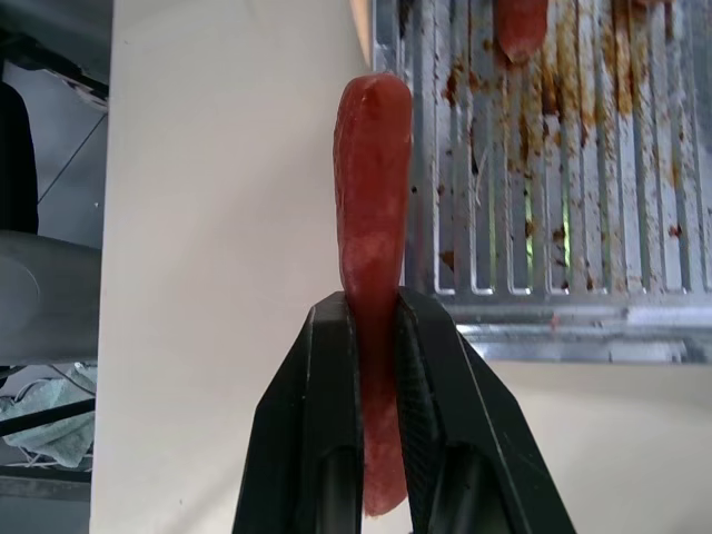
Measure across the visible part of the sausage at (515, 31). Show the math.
Real size ≈ 1.7 cm
Edges: (495, 31), (545, 31)
Size in the image = 545 − 495 = 50 px
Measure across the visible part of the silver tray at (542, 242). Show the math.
Real size ≈ 11.2 cm
Edges: (542, 49), (542, 358)
Size in the image = 358 − 49 = 309 px
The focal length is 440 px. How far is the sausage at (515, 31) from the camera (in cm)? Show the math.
Distance from the camera = focal length × real size ÷ size in the image = 440 × 1.7 ÷ 50 = 15.0 cm
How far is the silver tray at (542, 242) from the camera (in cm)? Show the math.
Distance from the camera = focal length × real size ÷ size in the image = 440 × 11.2 ÷ 309 = 15.9 cm
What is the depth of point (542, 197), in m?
0.159
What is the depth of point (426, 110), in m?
0.162
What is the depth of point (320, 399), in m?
0.062
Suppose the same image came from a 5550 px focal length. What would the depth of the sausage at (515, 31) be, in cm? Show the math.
Distance from the camera = focal length × real size ÷ size in the image = 5550 × 1.7 ÷ 50 = 188.7 cm
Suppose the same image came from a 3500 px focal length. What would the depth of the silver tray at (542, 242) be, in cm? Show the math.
Distance from the camera = focal length × real size ÷ size in the image = 3500 × 11.2 ÷ 309 = 126.9 cm
